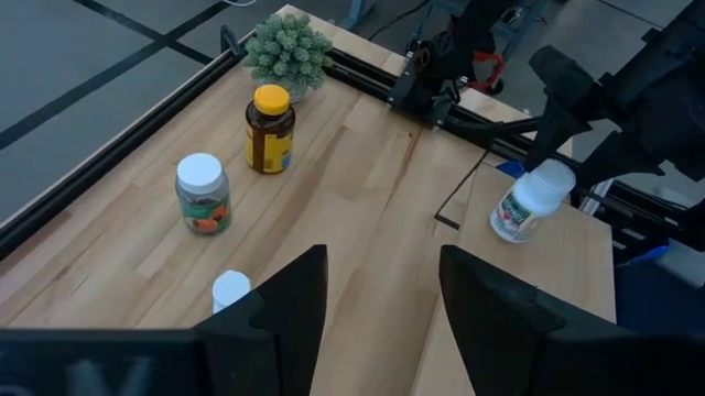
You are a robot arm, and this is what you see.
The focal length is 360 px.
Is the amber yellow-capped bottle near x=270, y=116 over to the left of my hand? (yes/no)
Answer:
Yes.
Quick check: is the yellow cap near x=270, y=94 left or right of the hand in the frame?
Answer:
Left.
